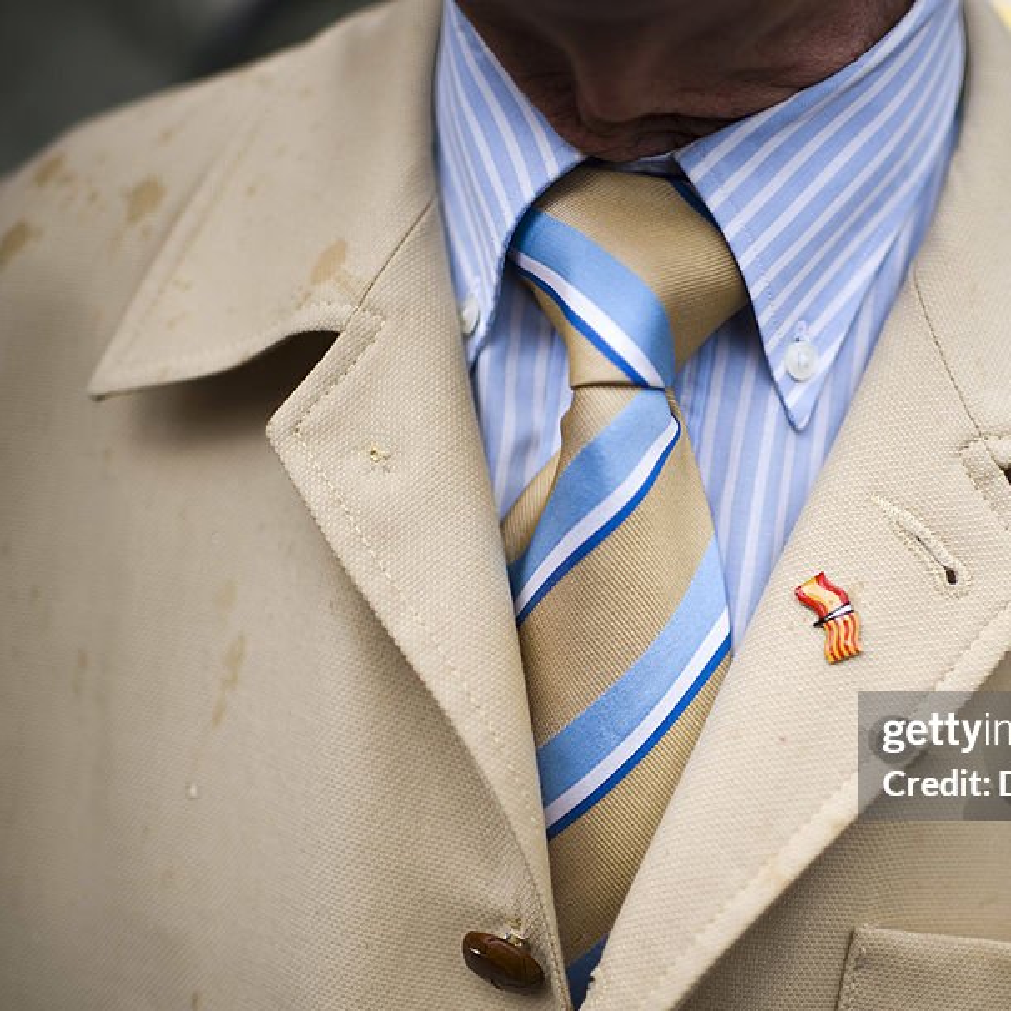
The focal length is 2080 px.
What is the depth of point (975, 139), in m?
0.657
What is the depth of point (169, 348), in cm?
63.8
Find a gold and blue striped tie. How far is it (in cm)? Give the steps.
Position in the image: (618, 528)
Edge pixels: (577, 1000), (632, 174)
Size in pixels = √((632 − 577)² + (1000 − 174)²) = 828 px
Real size ≈ 23.7 cm
Distance from the camera = focal length × real size ÷ size in pixels = 2080 × 23.7 ÷ 828 = 59.5 cm
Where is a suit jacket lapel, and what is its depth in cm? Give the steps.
Position in the image: (425, 522)
Edge pixels: (372, 290), (555, 980)
Size in pixels = √((555 − 372)² + (980 − 290)²) = 714 px
Real size ≈ 20.4 cm
Distance from the camera = focal length × real size ÷ size in pixels = 2080 × 20.4 ÷ 714 = 59.4 cm
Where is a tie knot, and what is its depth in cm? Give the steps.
Position in the image: (627, 273)
Edge pixels: (547, 192), (697, 348)
Size in pixels = √((697 − 547)² + (348 − 192)²) = 216 px
Real size ≈ 6.4 cm
Distance from the camera = focal length × real size ÷ size in pixels = 2080 × 6.4 ÷ 216 = 61.6 cm
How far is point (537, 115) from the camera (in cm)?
62.9
